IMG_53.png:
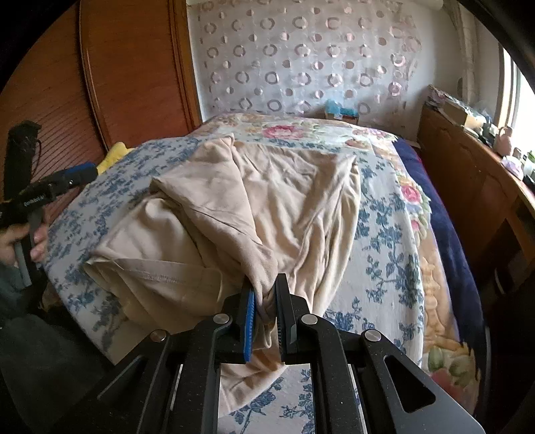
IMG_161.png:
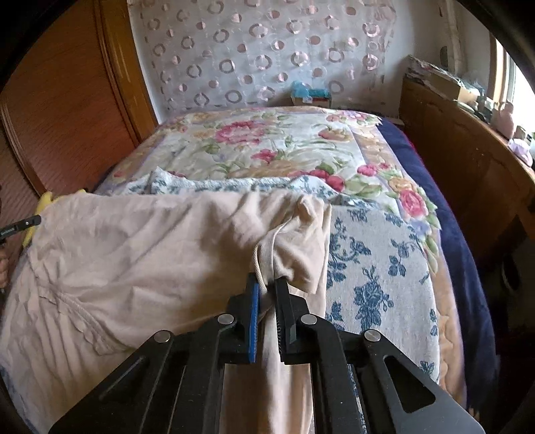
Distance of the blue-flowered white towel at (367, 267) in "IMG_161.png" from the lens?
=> Approx. 0.20 m
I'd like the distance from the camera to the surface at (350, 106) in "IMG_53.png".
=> Approx. 1.68 m
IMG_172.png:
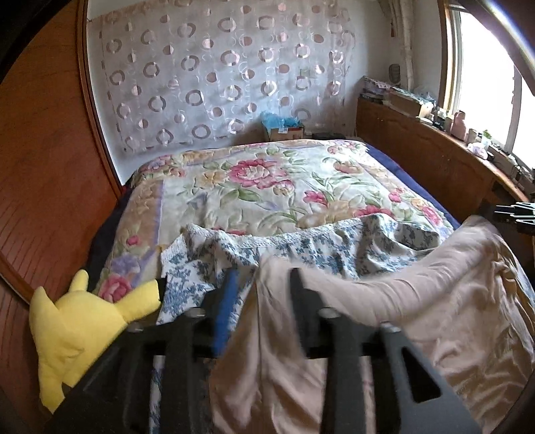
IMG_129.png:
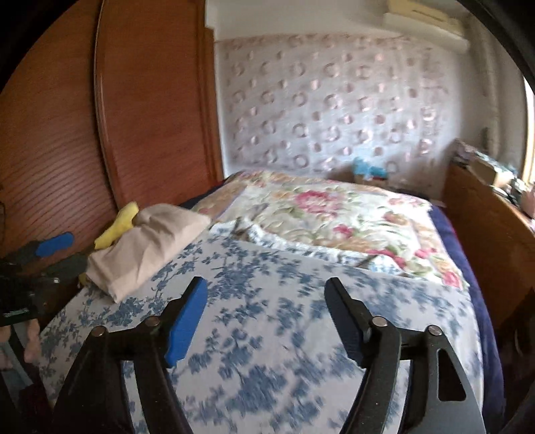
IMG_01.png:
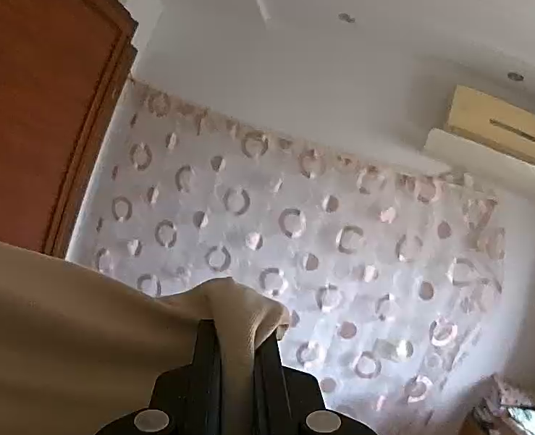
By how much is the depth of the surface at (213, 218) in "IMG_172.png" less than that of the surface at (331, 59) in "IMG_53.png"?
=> 0.73 m
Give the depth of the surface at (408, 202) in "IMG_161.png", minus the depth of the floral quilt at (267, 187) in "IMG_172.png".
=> -0.22 m
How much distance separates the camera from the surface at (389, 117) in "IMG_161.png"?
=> Approx. 1.47 m
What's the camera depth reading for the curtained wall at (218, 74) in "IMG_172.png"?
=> Approx. 1.30 m
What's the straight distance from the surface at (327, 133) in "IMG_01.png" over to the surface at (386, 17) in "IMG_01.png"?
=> Approx. 0.70 m
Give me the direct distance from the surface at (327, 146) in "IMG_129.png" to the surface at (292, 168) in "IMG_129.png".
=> Approx. 0.43 m
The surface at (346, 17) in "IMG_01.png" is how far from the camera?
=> Approx. 2.21 m
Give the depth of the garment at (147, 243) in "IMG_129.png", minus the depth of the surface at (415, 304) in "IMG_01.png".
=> -1.80 m
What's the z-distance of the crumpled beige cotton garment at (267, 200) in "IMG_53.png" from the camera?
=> Approx. 0.25 m
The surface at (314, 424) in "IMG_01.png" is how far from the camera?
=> Approx. 0.08 m
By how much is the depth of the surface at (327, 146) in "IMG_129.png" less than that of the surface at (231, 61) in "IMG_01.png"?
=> 0.64 m
